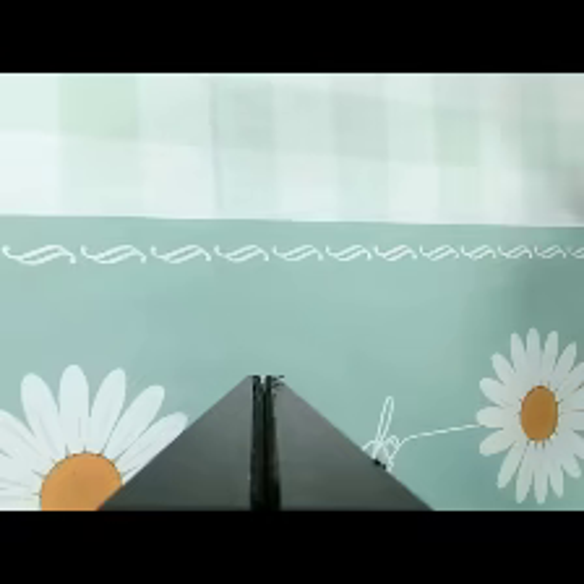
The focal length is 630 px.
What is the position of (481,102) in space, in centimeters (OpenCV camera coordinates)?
(14.1, -13.5, 42.2)

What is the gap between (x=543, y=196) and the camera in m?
0.445

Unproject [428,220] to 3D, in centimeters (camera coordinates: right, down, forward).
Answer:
(9.9, -5.2, 39.7)

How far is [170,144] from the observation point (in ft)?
1.056

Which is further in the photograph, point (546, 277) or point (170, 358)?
point (546, 277)

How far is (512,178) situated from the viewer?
43.2 cm

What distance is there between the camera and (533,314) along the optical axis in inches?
17.15

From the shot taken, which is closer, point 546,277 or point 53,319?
point 53,319

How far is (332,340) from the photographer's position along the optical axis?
0.361 metres

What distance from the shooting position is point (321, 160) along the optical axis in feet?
1.190

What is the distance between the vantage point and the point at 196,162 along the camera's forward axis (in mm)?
328

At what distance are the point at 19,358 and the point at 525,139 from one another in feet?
1.179

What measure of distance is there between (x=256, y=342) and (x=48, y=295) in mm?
110

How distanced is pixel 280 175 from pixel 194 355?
0.111 m

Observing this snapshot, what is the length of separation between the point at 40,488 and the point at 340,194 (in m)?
0.224

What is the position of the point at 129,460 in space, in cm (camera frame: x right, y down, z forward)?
(-7.0, 7.7, 30.6)

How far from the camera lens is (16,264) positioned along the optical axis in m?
0.286

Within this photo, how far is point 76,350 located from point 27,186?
80 mm

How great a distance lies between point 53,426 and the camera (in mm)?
290

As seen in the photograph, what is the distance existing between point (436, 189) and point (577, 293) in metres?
0.146

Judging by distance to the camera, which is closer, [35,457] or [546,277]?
[35,457]
